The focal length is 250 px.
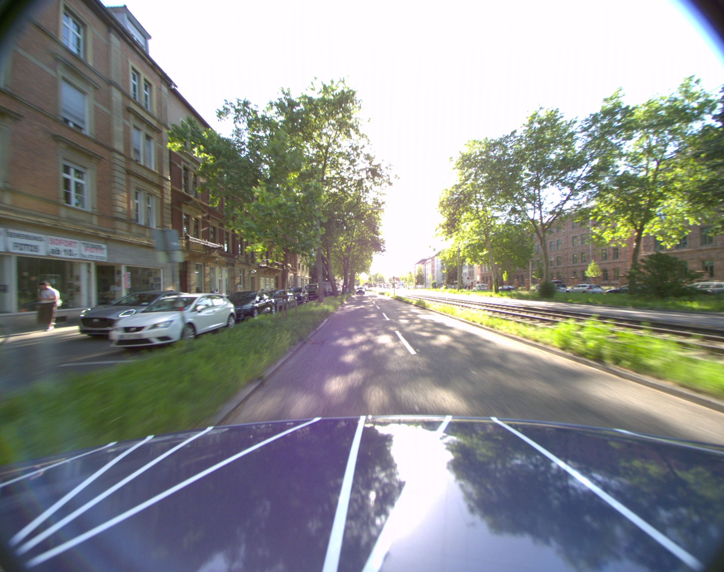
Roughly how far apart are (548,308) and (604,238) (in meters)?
14.6

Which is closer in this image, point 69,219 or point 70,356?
point 70,356

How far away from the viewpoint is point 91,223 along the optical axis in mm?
12353

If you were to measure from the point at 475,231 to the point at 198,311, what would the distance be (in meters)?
42.0

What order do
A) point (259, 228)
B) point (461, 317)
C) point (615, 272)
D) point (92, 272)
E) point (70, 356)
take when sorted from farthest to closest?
point (615, 272) → point (92, 272) → point (461, 317) → point (259, 228) → point (70, 356)

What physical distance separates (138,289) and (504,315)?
75.4ft

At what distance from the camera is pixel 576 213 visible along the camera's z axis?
26055 millimetres

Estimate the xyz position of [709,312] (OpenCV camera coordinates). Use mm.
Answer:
(18781, 1267, 13794)

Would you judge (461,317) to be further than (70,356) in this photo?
Yes

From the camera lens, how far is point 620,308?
1786 cm

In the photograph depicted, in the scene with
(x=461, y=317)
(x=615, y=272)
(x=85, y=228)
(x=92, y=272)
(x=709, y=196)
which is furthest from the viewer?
(x=615, y=272)

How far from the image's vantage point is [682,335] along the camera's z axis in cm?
851

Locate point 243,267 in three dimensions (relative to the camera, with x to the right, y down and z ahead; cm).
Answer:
(-1321, -239, 2810)

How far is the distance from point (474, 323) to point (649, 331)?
6.36 meters

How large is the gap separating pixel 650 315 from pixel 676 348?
10762 mm

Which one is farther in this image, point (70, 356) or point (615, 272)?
point (615, 272)

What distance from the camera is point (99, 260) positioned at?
12.5 meters

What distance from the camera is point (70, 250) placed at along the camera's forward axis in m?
11.3

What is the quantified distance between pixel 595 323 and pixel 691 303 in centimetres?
1168

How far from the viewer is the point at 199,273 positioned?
2124 centimetres

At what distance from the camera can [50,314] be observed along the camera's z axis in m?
9.47

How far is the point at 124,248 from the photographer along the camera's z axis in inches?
546

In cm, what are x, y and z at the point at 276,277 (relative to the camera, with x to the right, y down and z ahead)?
(-1342, -172, 3903)
